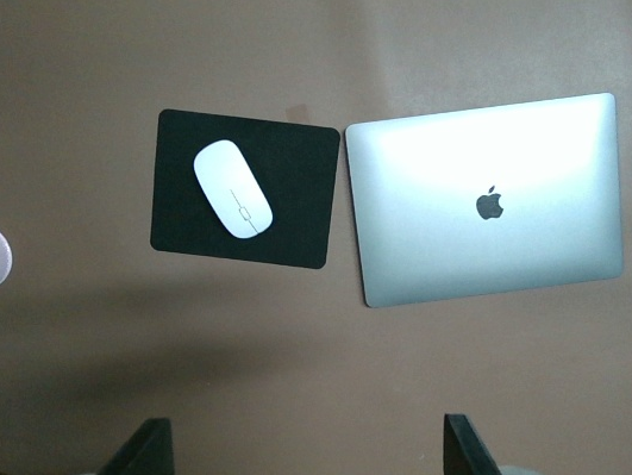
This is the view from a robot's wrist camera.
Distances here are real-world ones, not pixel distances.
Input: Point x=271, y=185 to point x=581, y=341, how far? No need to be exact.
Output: about 41 centimetres
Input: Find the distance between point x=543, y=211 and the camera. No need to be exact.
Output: about 52 centimetres
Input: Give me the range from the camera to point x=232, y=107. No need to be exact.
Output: about 53 centimetres
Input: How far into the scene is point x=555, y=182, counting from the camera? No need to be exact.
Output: about 51 centimetres
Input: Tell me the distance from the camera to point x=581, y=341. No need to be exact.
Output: about 53 centimetres
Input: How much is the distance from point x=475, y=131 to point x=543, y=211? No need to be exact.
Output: about 12 centimetres
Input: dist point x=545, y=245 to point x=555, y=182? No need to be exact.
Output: about 7 centimetres
